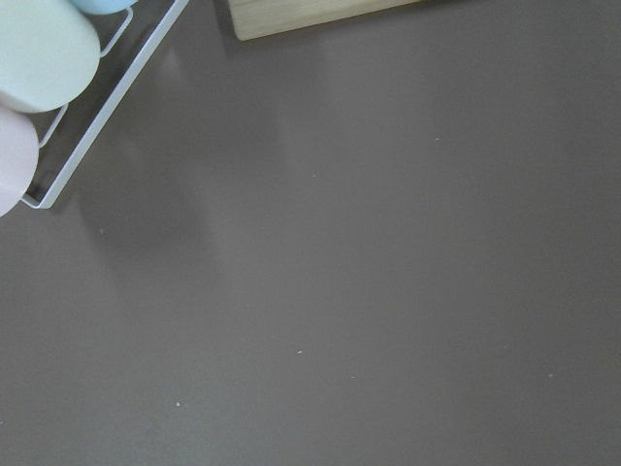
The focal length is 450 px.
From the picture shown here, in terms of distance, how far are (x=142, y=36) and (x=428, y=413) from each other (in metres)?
0.373

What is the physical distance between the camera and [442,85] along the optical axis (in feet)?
1.139

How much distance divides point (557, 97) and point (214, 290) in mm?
305

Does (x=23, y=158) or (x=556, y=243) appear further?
(x=556, y=243)

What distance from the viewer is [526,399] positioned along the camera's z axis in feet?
1.164

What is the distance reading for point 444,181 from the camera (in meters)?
0.350

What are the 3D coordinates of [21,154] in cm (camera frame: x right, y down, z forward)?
(-16.9, -4.7, 26.3)

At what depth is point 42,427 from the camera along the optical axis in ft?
1.227

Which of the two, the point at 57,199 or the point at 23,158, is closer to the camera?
the point at 23,158

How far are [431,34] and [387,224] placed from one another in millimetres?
150

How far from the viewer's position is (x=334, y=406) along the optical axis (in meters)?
0.362

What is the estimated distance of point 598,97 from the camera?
343 mm

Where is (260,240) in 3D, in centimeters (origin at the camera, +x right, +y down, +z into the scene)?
(-4.0, 0.4, 35.9)

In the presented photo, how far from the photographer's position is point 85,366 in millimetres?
370

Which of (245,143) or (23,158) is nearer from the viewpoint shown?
(23,158)

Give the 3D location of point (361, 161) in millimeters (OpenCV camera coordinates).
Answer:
(39, -58, 353)

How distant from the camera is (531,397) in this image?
355 millimetres

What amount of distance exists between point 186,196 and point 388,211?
0.160m

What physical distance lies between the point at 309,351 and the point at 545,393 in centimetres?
18.9

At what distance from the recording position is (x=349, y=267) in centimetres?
35.7

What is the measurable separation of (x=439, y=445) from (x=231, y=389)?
17.2 cm
